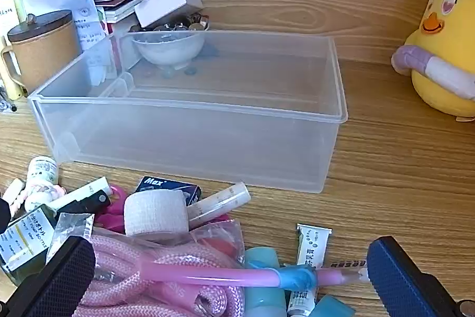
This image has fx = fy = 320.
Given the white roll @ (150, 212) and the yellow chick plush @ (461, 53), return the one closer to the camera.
the white roll

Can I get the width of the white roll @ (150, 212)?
approximately 0.025 m

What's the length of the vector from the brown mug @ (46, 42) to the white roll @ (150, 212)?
approximately 0.271 m

